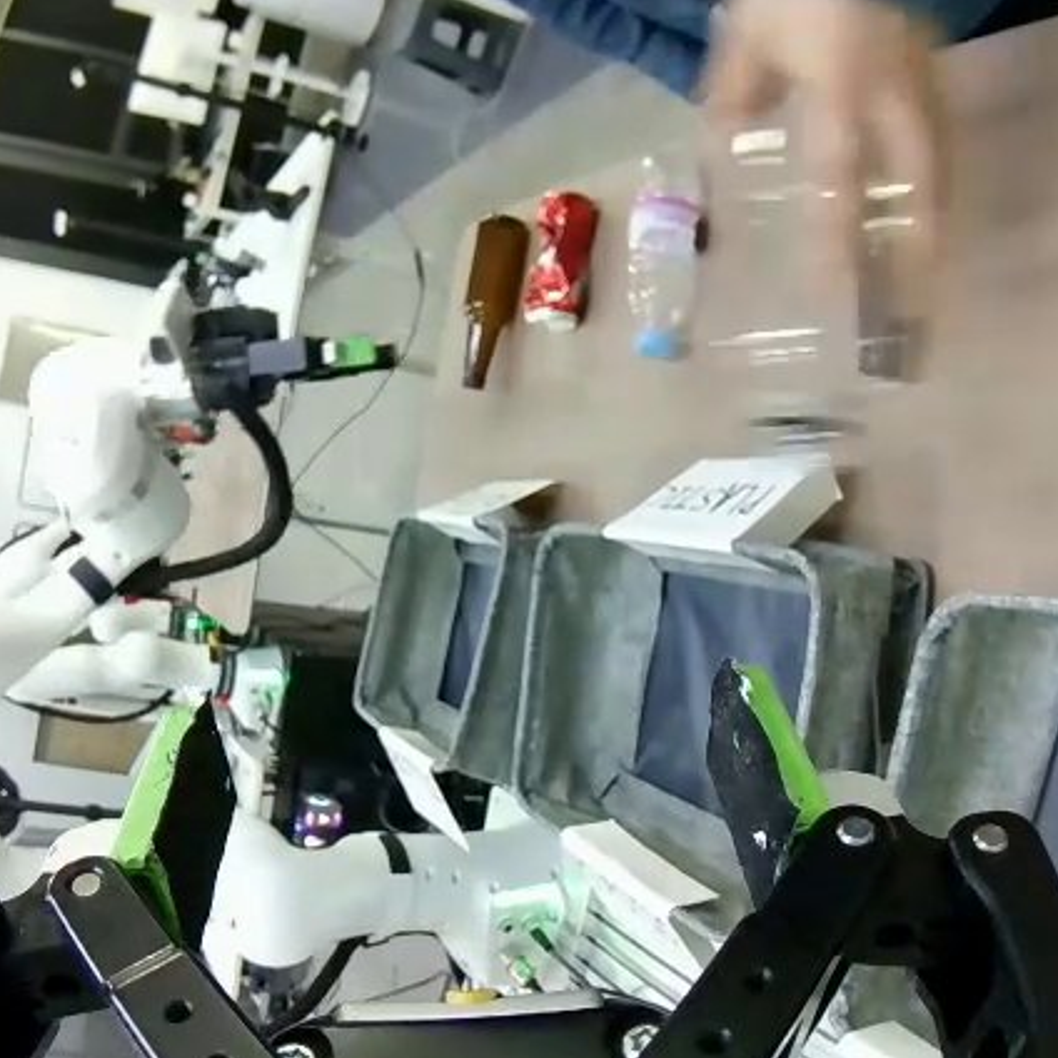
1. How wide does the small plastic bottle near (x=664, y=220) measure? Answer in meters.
0.05
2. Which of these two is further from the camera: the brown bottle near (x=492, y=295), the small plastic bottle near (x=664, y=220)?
brown bottle
